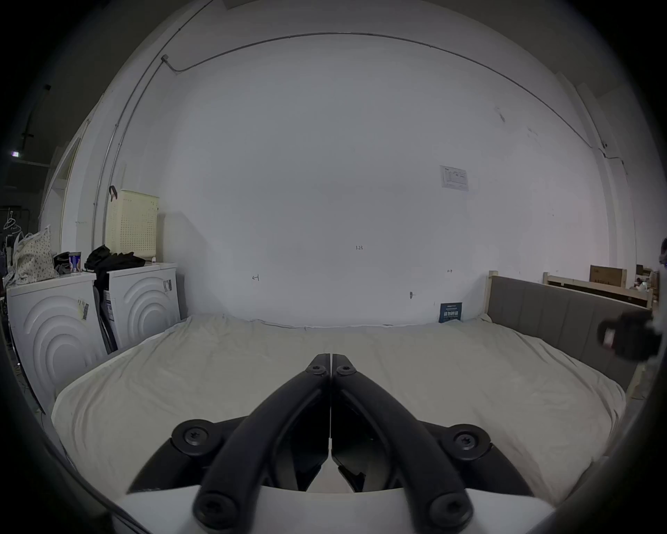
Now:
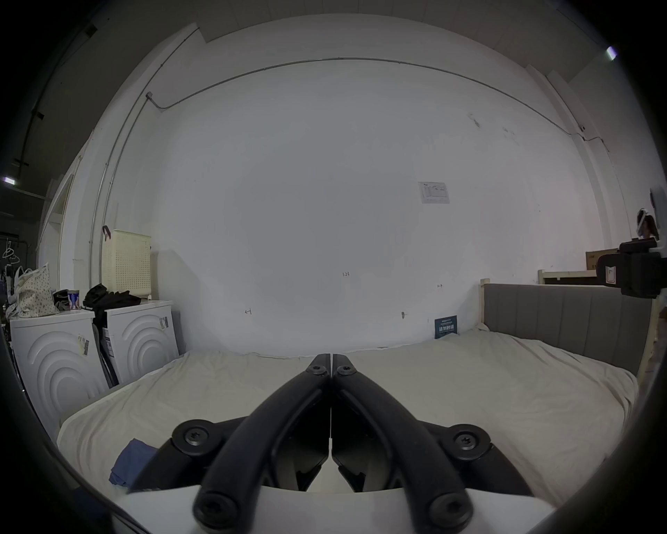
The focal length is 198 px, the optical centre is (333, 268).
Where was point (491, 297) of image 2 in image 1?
[497, 289]
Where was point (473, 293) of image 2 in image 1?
[480, 283]
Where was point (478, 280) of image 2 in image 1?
[486, 271]
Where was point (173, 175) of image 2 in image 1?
[186, 136]
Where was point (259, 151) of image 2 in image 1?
[280, 116]
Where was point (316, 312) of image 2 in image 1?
[325, 283]
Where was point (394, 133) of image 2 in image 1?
[420, 114]
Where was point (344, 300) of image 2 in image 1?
[354, 274]
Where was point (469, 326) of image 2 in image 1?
[473, 315]
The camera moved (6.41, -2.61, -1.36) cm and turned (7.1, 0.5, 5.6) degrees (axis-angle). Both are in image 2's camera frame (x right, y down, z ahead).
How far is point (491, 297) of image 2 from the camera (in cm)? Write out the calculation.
Same point in image 1: (497, 289)
Lens distortion: too large to triangulate
Depth ≈ 99.0 cm
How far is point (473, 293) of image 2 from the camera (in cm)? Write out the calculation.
Same point in image 1: (480, 283)
Lens distortion: too large to triangulate
Depth ≈ 116.6 cm
